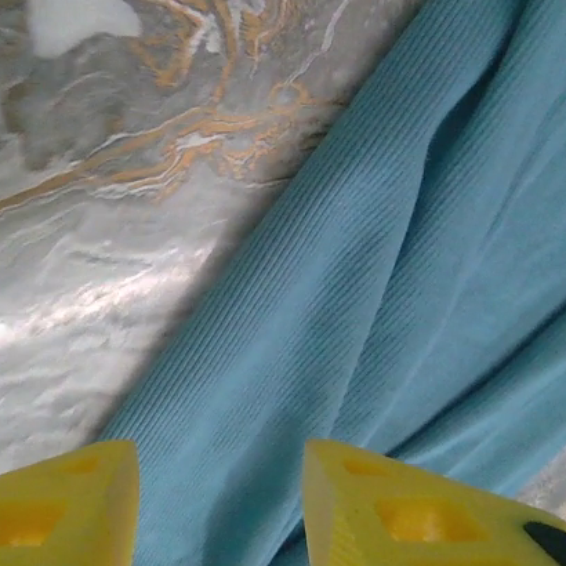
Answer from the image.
1. What is the depth gap between the gripper fingertips and the fabric at column 434, row 305, along the approach direction only?
7.0 cm
2. Sideways distance, fingertips to the fabric at column 434, row 305?
6.3 cm right
